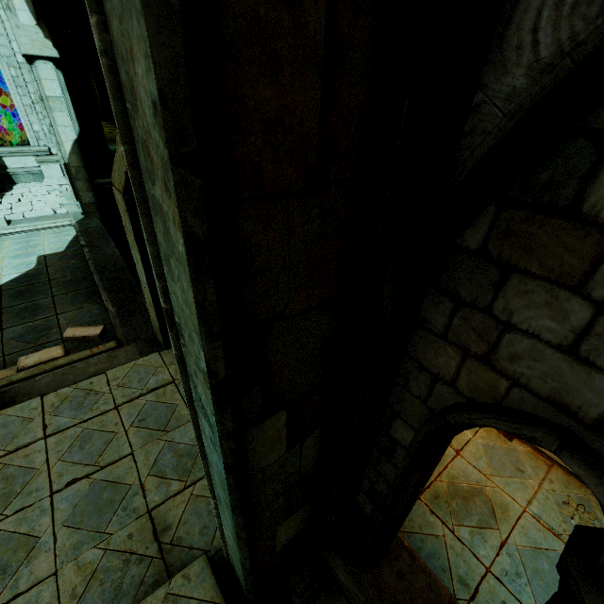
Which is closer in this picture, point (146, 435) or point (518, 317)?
point (518, 317)

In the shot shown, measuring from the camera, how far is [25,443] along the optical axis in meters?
4.16

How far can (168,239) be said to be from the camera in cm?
103

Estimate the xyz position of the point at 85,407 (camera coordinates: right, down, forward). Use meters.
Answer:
(-3.37, 1.64, 4.70)

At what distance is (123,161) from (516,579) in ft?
22.8

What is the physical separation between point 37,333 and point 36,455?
3140 millimetres

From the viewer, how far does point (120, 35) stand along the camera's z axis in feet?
2.53

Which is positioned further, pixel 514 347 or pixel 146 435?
pixel 146 435

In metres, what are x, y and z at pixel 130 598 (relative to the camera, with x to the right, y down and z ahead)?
(-1.68, 2.90, 2.96)

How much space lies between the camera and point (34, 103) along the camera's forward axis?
13594mm

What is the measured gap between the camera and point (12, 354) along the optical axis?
576cm

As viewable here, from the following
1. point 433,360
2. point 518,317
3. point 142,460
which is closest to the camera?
point 518,317

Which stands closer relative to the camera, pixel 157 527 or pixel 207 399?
pixel 207 399

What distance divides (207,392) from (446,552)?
3875mm

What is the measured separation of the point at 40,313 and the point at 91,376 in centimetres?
258

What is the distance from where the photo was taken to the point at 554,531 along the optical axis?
145 inches

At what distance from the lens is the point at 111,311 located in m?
6.49

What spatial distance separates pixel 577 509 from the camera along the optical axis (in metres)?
3.87

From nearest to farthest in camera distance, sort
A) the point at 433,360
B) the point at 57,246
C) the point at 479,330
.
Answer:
the point at 479,330 < the point at 433,360 < the point at 57,246

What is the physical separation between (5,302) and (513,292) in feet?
30.6

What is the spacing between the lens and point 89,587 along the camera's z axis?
9.86 feet

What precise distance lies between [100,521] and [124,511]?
24 centimetres

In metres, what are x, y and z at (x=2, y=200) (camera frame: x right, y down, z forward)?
(-12.50, -4.23, 12.59)
